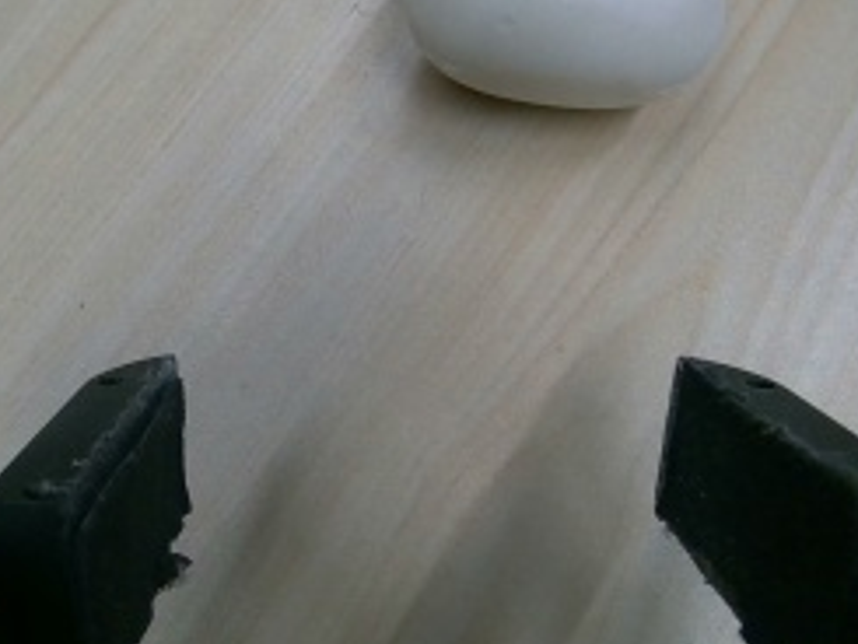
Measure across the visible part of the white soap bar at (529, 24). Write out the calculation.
Physical size ≈ 5.0 cm
Edges: (411, 24), (723, 24)
Size in pixels = 723 - 411 = 312 px
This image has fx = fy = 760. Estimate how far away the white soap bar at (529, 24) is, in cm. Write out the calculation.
Depth = focal length * physical size / size in pixels = 760 * 5.0 / 312 = 12.2 cm
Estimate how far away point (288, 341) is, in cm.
13.5
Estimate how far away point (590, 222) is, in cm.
13.7
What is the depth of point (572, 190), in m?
0.138
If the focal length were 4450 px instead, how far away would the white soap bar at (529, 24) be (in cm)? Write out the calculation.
Depth = focal length * physical size / size in pixels = 4450 * 5.0 / 312 = 71.3 cm
